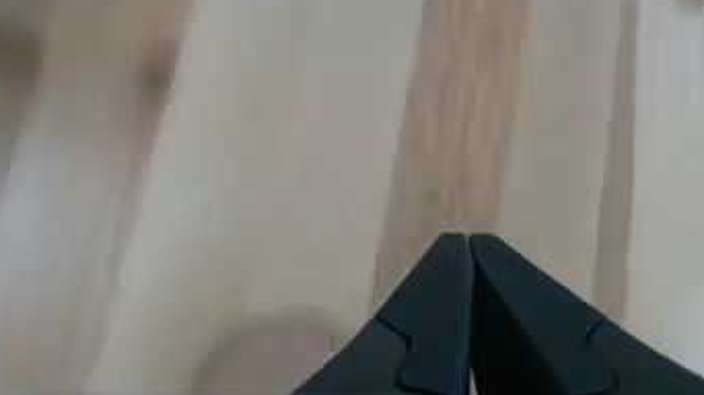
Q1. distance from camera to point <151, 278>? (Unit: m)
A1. 0.254 m

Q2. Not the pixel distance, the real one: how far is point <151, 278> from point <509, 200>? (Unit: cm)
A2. 14.8 cm

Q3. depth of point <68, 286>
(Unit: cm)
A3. 24.9 cm

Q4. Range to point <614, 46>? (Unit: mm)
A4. 309 mm

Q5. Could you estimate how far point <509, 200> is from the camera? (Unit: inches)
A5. 11.3 in

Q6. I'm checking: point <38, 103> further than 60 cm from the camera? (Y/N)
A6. N

